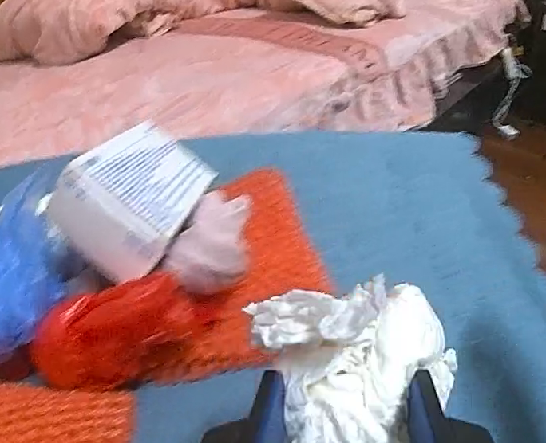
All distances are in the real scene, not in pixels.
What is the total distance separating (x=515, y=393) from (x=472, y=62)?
51.03 inches

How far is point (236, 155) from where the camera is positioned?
0.40 metres

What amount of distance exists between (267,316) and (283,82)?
2.151ft

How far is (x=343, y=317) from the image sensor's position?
0.12 m

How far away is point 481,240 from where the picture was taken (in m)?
0.30

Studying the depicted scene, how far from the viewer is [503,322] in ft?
0.78

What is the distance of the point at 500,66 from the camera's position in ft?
4.57

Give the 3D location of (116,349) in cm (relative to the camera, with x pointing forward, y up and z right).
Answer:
(19.0, -5.1, -6.6)

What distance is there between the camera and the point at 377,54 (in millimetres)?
898

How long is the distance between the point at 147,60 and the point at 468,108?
0.91 meters

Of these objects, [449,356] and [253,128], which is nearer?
[449,356]

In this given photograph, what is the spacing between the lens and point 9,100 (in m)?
0.75

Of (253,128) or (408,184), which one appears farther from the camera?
(253,128)

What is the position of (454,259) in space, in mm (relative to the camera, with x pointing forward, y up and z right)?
(282, -22, 109)

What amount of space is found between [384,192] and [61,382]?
0.25m

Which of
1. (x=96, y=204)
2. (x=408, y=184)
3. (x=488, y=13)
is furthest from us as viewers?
(x=488, y=13)

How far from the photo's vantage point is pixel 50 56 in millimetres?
896

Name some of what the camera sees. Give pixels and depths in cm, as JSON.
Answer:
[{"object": "blue tabletop", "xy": [423, 192], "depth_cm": 34.5}]
